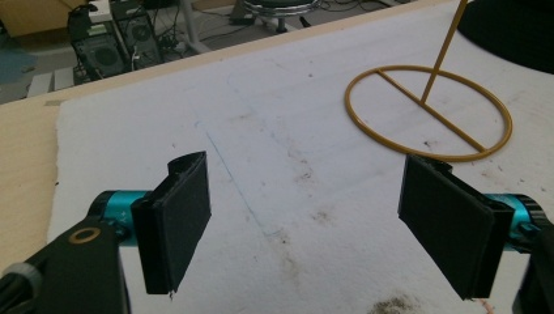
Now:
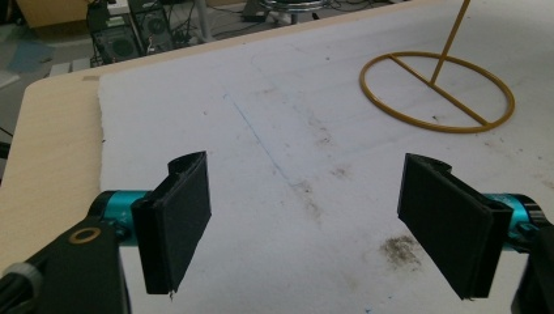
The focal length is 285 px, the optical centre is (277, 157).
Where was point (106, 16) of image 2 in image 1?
[87, 24]
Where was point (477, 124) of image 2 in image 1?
[473, 151]
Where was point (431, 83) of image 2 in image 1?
[422, 101]
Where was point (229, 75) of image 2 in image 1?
[202, 98]
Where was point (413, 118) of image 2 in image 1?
[403, 145]
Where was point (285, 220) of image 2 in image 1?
[258, 281]
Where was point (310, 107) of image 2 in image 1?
[290, 135]
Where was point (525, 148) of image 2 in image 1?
[527, 178]
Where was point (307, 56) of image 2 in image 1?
[288, 74]
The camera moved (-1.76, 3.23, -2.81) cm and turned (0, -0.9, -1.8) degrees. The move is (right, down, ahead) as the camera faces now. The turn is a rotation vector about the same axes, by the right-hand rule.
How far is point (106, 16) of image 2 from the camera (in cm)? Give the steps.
Same point in image 1: (87, 24)
Lens distortion: small
Corrected for the turn = (87, 24) rotated by (0, 0.9, 1.8) degrees = (98, 20)
Disparity in x = 98 - 106 = -8 px, too small to triangulate
Depth by eye ≈ 130.4 cm
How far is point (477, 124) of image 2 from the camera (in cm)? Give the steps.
Same point in image 1: (473, 151)
Lens distortion: small
Corrected for the turn = (473, 151) rotated by (0, 0.9, 1.8) degrees = (480, 157)
Disparity in y = 157 - 124 = 33 px
Pixels from centre = 157 - 157 = 0 px
Depth = (focal length * move down - pixels from centre * move ahead) / disparity = (285 * 3.23 - 0 * (-2.81)) / 33 = (920.55 - 0) / 33 = 920.55 / 33 = 27.9 cm
